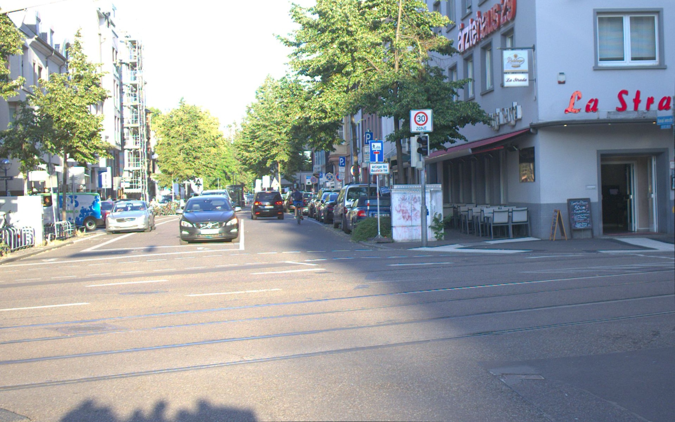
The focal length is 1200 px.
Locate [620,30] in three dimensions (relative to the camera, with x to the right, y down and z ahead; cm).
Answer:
(813, -499, 3432)

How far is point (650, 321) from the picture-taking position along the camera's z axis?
12.9 meters

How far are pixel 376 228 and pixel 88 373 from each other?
26.8 meters

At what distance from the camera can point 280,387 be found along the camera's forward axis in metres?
8.93

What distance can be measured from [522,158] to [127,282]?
19.1 meters

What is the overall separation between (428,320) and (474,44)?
1248 inches

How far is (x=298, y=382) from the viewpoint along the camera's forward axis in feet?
29.8

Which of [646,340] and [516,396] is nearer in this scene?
[516,396]

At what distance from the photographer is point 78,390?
29.6 ft

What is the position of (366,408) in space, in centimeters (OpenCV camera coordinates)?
(21, 133, 800)

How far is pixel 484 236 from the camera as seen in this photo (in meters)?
36.2

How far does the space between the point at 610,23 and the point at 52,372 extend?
26.9 m

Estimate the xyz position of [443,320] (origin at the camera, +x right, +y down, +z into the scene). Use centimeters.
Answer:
(120, 126, 1341)

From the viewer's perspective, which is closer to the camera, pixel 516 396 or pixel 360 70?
pixel 516 396

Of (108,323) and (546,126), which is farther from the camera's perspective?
(546,126)

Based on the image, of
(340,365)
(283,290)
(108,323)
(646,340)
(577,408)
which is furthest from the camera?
(283,290)

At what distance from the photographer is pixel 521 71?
3378 centimetres

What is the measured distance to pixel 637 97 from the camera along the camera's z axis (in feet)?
111

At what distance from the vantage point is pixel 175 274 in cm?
2242

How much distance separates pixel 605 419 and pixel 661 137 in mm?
27413

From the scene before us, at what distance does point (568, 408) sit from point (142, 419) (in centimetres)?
279

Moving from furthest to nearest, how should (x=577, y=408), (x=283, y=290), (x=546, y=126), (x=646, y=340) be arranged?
(x=546, y=126)
(x=283, y=290)
(x=646, y=340)
(x=577, y=408)

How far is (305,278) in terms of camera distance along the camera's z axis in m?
20.2
